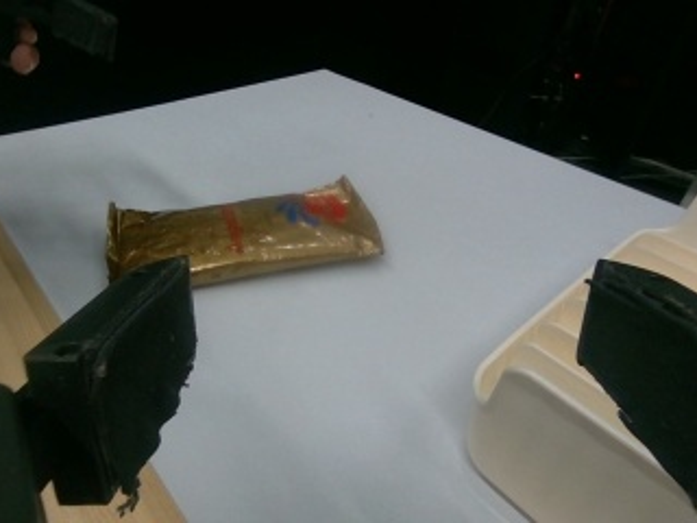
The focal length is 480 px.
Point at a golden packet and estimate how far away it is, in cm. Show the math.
Pixel: (253, 236)
Edge pixels: (108, 249), (374, 219)
Span in pixels = √((374 − 108)² + (249 − 219)²) = 268 px
Real span ≈ 19.6 cm
Depth = focal length × real span ÷ span in pixels = 480 × 19.6 ÷ 268 = 35.1 cm
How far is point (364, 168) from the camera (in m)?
0.490
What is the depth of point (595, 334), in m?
0.086
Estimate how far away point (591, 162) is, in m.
1.950
